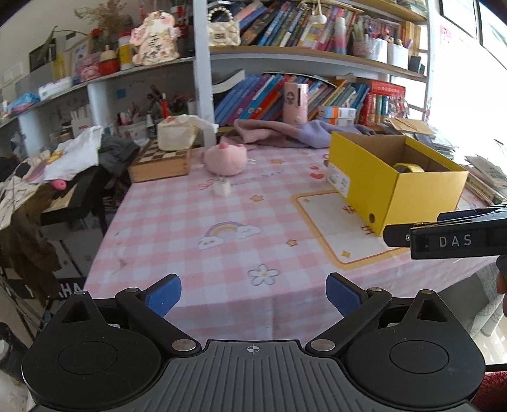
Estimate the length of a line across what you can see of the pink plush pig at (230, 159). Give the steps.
Real span ≈ 10.6 cm
Opposite edges: (203, 156), (247, 161)
Span in the image = √((247 − 203)² + (161 − 156)²) = 44 px
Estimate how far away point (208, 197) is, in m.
0.47
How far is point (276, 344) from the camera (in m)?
0.06
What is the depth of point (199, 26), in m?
0.52
